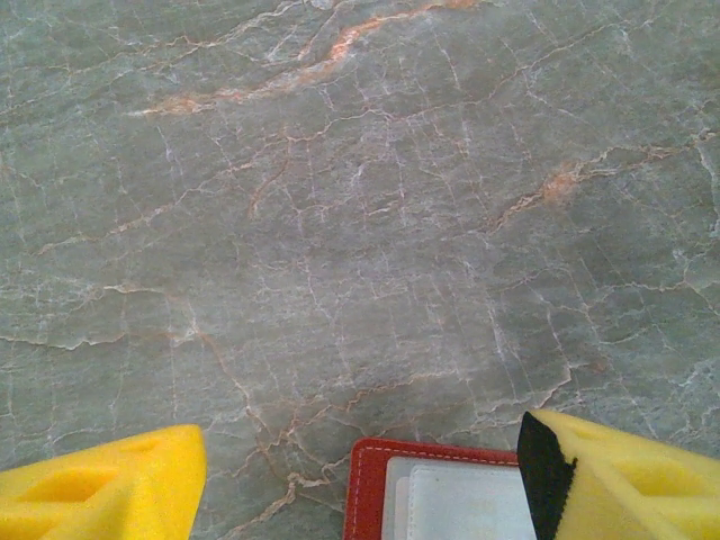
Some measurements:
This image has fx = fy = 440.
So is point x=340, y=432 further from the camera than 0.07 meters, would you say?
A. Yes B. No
A. Yes
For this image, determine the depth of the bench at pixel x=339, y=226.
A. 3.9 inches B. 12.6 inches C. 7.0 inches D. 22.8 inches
C. 7.0 inches
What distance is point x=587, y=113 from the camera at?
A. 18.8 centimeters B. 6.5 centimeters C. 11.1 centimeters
A. 18.8 centimeters
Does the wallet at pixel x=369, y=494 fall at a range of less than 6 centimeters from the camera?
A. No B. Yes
A. No
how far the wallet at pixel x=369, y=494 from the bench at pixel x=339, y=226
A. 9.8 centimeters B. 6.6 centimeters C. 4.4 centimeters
A. 9.8 centimeters
